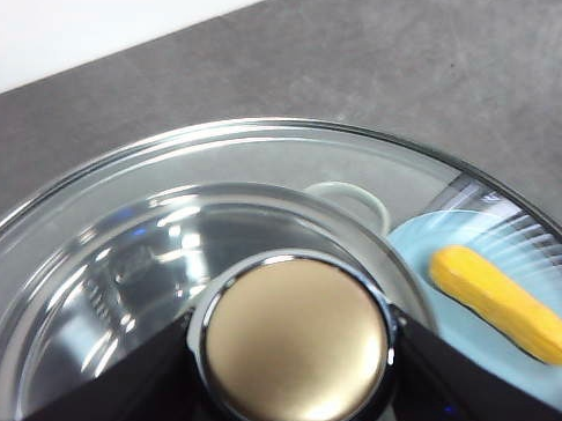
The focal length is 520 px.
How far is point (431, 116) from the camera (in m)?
0.61
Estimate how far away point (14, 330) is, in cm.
15.9
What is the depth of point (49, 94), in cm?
63.0
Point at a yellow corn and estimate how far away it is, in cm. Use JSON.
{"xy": [460, 271], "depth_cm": 43.6}
